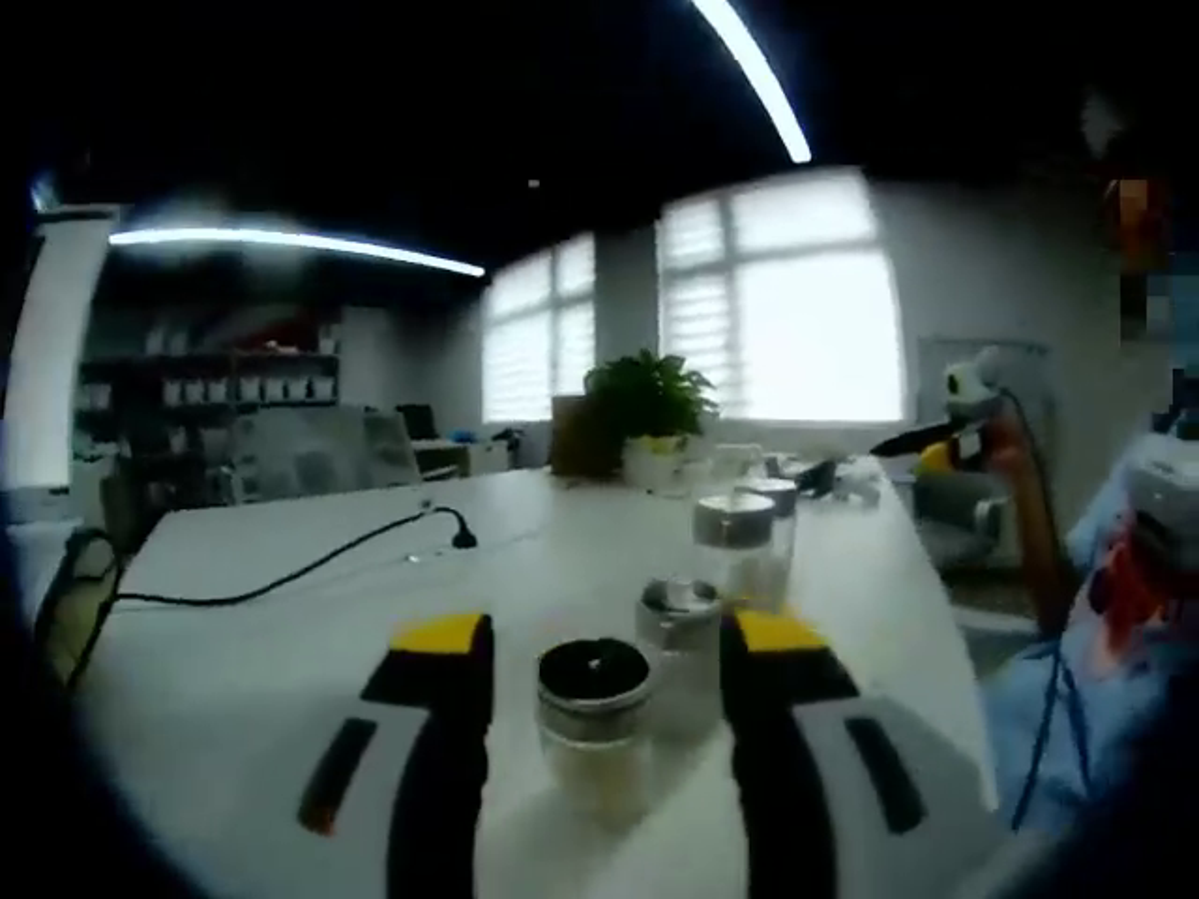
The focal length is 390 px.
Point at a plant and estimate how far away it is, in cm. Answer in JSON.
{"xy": [643, 394], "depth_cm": 105.5}
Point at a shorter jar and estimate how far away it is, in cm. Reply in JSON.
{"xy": [592, 682], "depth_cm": 11.7}
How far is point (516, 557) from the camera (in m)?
0.495
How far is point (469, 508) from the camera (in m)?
0.770
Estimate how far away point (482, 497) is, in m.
0.904
